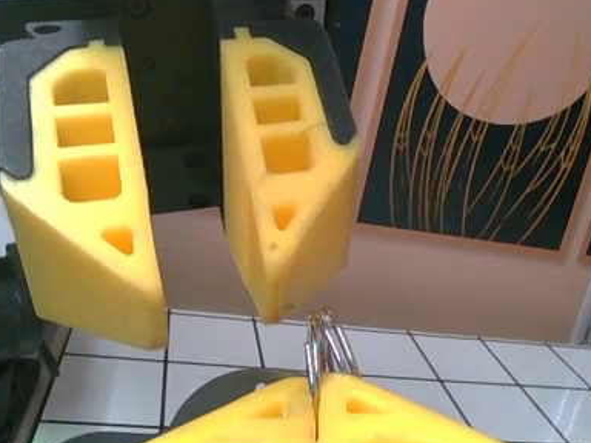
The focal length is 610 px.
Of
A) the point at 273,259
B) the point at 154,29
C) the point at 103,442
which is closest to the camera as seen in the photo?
the point at 273,259

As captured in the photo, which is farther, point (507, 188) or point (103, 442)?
point (507, 188)

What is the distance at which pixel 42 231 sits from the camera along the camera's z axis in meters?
0.109

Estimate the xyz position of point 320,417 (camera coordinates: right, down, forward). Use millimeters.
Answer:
(3, 24, 77)

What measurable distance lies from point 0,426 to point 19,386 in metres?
0.070

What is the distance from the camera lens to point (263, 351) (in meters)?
0.674

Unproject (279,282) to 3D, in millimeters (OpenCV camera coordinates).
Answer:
(-3, 11, 108)

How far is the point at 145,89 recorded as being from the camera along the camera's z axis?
0.530 ft

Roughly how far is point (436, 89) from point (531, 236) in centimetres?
25.9

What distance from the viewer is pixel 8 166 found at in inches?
4.42

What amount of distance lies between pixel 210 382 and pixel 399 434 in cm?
55.1

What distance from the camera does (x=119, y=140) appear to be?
0.119m

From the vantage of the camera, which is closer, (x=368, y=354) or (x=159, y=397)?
(x=159, y=397)

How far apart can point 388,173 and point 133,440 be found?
0.449 m

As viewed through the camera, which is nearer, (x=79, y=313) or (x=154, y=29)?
(x=79, y=313)

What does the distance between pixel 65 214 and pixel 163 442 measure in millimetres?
52

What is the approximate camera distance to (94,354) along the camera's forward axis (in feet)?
1.984

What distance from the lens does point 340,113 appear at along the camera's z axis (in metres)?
0.132

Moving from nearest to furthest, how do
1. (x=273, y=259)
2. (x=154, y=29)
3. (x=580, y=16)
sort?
(x=273, y=259)
(x=154, y=29)
(x=580, y=16)

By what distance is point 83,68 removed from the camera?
129 millimetres

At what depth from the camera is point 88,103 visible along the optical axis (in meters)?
0.133

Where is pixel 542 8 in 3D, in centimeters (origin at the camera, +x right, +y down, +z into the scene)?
(31.3, -26.9, 74.7)

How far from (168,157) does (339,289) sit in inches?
26.39
